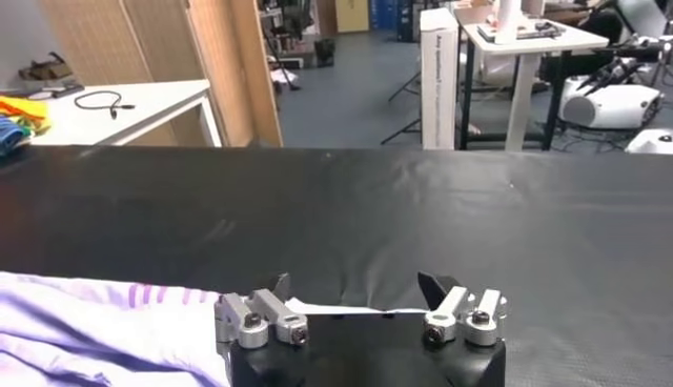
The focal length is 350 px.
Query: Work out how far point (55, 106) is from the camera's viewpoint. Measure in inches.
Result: Roughly 45.6 in.
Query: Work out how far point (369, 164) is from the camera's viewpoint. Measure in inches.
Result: Looks like 21.6 in.
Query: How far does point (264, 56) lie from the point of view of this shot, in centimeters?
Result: About 200.9 cm.
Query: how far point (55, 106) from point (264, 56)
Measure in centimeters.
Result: roughly 112.7 cm
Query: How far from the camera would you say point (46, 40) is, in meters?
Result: Its depth is about 3.160 m.
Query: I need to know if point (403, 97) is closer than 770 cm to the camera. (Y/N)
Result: Y
